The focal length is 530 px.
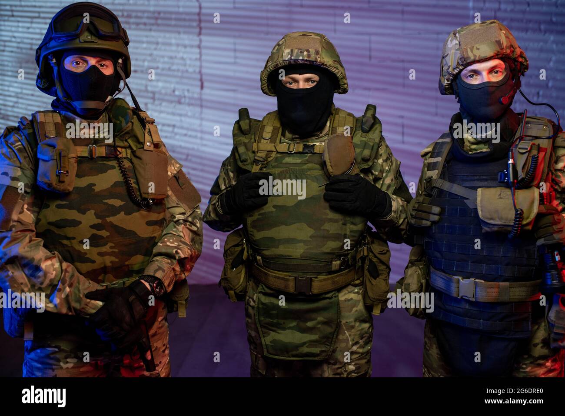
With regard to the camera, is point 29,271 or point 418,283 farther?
point 418,283

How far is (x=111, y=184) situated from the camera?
2322 millimetres

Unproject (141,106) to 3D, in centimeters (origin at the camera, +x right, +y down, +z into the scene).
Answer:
(-139, -100, 522)

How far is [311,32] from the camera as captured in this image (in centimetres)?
255

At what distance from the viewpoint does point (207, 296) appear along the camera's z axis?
542cm

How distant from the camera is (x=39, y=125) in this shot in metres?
2.26

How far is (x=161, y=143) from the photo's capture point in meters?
2.48

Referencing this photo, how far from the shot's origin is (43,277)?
2.10m

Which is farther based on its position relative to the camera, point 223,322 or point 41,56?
point 223,322

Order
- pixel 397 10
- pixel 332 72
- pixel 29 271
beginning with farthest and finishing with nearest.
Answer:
pixel 397 10 → pixel 332 72 → pixel 29 271

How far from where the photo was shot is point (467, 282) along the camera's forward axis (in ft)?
7.62

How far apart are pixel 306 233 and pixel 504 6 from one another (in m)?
3.33

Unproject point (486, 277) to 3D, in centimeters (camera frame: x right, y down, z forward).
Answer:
(89, 30, 232)

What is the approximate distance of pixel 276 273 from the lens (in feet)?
8.06

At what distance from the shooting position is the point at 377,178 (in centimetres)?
260

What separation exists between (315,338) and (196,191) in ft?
2.98

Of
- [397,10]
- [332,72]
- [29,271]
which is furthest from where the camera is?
[397,10]

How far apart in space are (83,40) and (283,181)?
1.06 metres

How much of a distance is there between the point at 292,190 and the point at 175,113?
3.07 m

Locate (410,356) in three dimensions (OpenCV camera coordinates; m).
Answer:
(0.96, 1.11, 3.99)

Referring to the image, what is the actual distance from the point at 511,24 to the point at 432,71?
2.44ft

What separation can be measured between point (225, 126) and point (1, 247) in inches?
127

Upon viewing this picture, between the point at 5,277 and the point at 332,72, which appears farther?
the point at 332,72
